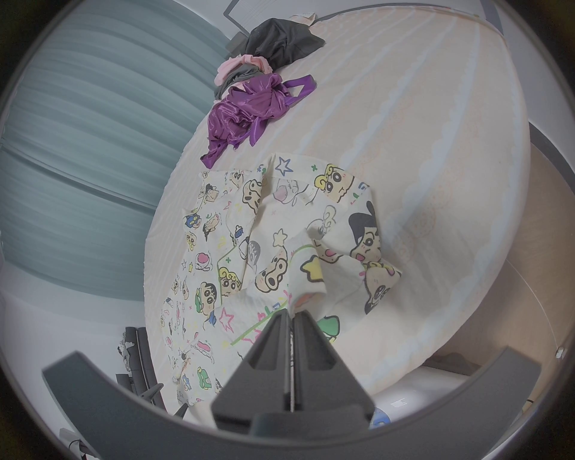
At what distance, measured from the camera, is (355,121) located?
155mm

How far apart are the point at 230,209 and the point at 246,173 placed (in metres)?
0.065

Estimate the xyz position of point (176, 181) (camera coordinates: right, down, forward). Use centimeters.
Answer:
(-60.2, -26.1, 71.7)

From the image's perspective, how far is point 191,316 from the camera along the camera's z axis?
0.882ft

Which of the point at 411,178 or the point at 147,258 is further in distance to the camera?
the point at 147,258

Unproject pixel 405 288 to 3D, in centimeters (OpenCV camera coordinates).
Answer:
(8.9, 4.4, 9.6)

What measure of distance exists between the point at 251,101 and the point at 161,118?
1.355 metres

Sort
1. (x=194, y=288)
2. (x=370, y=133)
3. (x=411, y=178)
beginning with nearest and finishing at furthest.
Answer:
(x=411, y=178)
(x=370, y=133)
(x=194, y=288)

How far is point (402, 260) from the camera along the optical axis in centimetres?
10.2

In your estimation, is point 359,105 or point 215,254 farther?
point 215,254

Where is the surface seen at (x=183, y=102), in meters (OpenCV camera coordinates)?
(-0.858, -1.045, 0.898)

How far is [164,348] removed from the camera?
36.7 centimetres

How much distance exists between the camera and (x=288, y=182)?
191 mm

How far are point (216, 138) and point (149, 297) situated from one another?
33.65 inches

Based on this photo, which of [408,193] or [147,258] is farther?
[147,258]

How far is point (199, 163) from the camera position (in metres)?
0.509

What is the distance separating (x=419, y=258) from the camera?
0.095 meters

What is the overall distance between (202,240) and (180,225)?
24.0cm

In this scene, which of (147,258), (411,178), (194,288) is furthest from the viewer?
(147,258)

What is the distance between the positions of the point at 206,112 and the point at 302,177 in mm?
1482

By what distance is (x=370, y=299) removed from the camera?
0.090 meters

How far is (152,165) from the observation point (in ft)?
3.397

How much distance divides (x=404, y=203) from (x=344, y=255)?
68 mm
